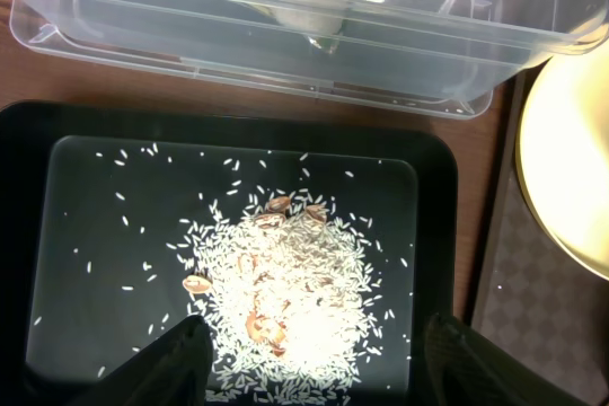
Q1. Does the black tray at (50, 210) lie on the left-hand or right-hand side of the gripper? Reply in plain English.
A1. Going by the photo, left.

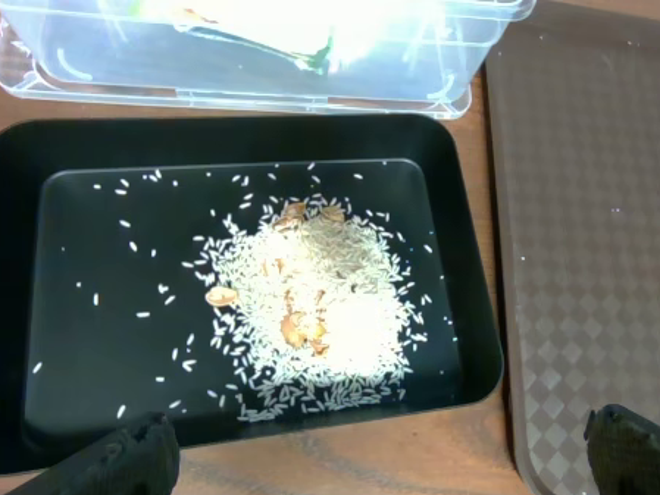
Q2. Does the black tray at (53, 254) lie on the left-hand or right-hand side of the gripper? Reply in plain English.
A2. Going by the photo, left.

